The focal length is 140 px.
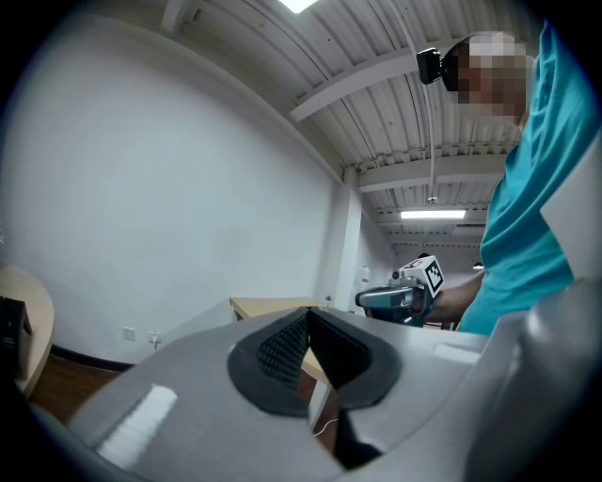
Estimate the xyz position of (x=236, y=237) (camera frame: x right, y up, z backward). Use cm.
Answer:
(-50.8, 2.4, -104.0)

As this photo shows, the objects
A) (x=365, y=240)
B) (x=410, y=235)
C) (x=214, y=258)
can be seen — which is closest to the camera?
(x=214, y=258)

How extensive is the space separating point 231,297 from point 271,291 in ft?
1.26

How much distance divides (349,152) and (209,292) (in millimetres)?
2334

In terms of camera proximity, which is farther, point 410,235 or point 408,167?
point 410,235

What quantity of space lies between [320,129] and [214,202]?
61.88 inches

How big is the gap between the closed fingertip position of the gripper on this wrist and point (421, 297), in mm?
222

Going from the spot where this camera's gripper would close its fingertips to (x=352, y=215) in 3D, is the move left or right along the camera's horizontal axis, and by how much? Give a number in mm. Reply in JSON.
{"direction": "right", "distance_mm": 719}

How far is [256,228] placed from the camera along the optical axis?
3.806ft

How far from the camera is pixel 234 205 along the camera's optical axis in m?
1.01

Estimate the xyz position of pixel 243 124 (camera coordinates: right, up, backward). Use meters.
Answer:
(-0.512, 1.008, -0.975)

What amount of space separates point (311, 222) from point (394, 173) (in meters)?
1.42

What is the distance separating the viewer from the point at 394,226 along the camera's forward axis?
154.68 inches

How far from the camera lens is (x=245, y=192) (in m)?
1.07

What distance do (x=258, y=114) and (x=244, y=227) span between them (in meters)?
1.10

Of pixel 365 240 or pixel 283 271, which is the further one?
pixel 365 240

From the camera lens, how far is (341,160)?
2.00 m

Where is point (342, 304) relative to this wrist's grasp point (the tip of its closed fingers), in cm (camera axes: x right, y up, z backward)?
(56.2, -84.4, -174.7)

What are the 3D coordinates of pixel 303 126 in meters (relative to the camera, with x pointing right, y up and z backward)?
(0.012, 1.279, -1.336)

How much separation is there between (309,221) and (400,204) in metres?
2.44

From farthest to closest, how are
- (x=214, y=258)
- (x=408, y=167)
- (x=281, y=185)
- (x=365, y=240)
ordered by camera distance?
1. (x=365, y=240)
2. (x=408, y=167)
3. (x=281, y=185)
4. (x=214, y=258)

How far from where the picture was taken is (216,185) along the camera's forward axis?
2.963 ft

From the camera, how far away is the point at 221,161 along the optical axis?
2.971ft

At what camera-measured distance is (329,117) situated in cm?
133.7

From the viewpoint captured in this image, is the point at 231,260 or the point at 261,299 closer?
the point at 231,260

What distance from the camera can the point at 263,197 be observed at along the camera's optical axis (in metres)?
1.20

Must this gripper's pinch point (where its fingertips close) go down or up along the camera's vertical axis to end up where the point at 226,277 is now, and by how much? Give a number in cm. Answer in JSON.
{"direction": "down", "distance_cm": 22.3}
